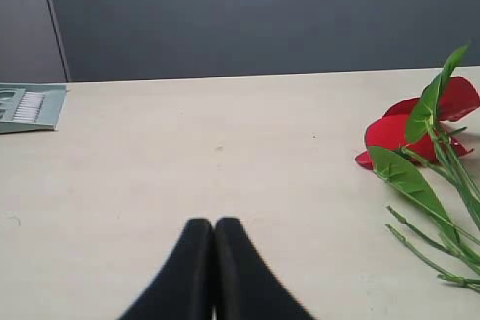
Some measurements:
Input: Still short of the red flower at (459,100) after the jaws advance 30 in straight ahead?
Output: Nope
Input: Which direction and how far sideways to align the fingertips with the red flower at (459,100)? Tell me briefly.
Output: Measured left/right from the fingertips, the red flower at (459,100) sits 9.6 in to the right.
